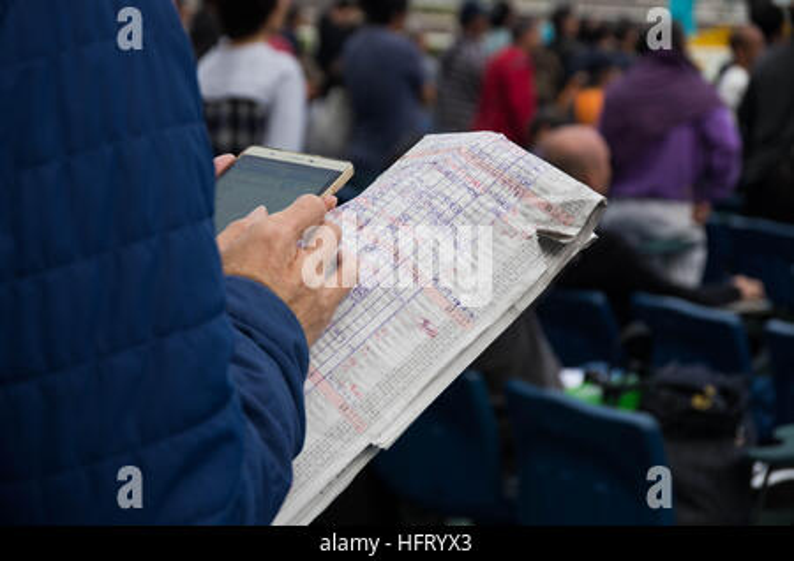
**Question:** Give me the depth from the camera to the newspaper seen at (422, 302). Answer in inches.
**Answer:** 61.6in from the camera.

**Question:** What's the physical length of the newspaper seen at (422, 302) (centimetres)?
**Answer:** Roughly 39.4cm.

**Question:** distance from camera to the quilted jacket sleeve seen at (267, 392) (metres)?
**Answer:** About 1.448m from the camera.

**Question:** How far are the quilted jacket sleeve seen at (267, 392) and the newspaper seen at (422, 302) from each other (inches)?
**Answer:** Straight line: 7.4in.

